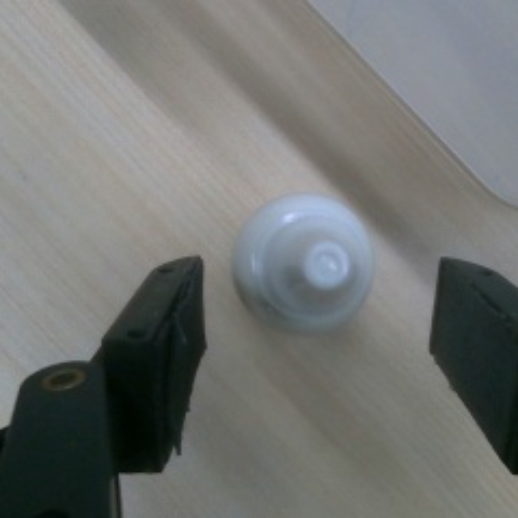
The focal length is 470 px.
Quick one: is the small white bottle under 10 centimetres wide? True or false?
True.
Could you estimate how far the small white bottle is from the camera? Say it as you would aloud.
Fourteen centimetres.
